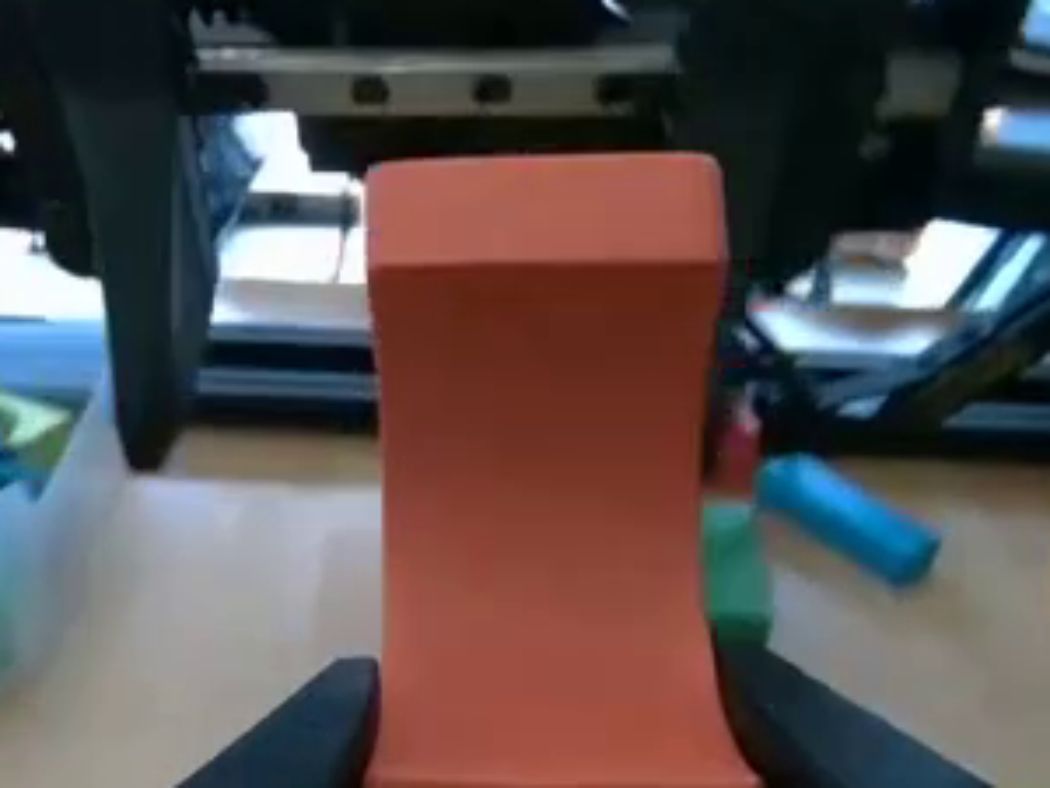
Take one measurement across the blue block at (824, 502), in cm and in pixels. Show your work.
True size ≈ 7.8 cm
Opposite edges: (763, 466), (928, 565)
Size in pixels = √((928 − 763)² + (565 − 466)²) = 192 px
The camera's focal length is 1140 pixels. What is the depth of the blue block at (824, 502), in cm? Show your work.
Depth = focal length × true size ÷ size in pixels = 1140 × 7.8 ÷ 192 = 46.3 cm
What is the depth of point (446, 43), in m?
0.186
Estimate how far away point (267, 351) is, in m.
0.562
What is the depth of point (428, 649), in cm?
9.7
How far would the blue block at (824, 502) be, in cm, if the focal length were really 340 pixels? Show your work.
Depth = focal length × true size ÷ size in pixels = 340 × 7.8 ÷ 192 = 13.8 cm
